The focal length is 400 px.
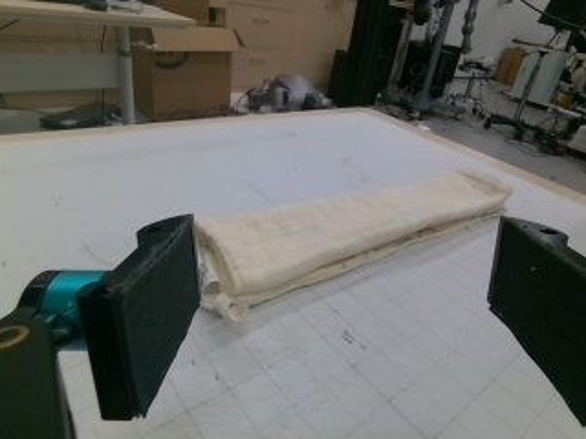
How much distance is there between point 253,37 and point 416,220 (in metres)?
2.918

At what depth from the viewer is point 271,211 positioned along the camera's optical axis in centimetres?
28.7

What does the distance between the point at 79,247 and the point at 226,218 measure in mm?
93

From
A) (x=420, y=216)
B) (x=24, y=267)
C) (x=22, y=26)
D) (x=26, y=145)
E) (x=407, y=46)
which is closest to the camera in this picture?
(x=24, y=267)

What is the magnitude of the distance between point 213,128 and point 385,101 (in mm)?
3550

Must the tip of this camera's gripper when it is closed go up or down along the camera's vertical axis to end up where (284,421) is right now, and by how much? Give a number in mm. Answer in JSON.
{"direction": "down", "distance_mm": 80}

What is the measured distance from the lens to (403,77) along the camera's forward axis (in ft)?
12.922

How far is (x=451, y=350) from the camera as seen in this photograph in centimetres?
21.9

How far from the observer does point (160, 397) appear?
6.86 inches

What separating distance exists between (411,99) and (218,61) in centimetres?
193.1

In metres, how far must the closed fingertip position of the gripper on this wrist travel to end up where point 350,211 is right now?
0.193

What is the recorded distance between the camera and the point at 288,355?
0.203 meters

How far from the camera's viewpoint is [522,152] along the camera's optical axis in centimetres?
295.2

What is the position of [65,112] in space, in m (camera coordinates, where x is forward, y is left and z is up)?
(2.169, 1.226, 0.577)

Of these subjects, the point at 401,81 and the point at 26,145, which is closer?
the point at 26,145

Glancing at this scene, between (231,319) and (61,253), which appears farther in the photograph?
(61,253)

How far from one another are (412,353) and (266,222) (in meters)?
0.126

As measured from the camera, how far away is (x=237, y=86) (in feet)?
9.781

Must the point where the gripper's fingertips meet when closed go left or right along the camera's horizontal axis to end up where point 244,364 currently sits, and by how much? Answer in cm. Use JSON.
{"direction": "left", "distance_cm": 3.7}

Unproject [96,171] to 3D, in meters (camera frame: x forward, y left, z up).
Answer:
(0.348, 0.170, 0.042)

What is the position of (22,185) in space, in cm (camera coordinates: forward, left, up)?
(31.1, 20.8, 2.6)

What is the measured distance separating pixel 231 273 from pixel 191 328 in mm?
35

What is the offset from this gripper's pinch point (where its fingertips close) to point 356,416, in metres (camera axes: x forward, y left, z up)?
(0.065, -0.015, -0.081)

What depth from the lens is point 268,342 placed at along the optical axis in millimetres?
208

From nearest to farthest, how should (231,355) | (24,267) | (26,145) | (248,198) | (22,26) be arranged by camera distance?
1. (231,355)
2. (24,267)
3. (248,198)
4. (26,145)
5. (22,26)

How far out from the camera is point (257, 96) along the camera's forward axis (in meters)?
2.676

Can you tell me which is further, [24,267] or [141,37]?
[141,37]
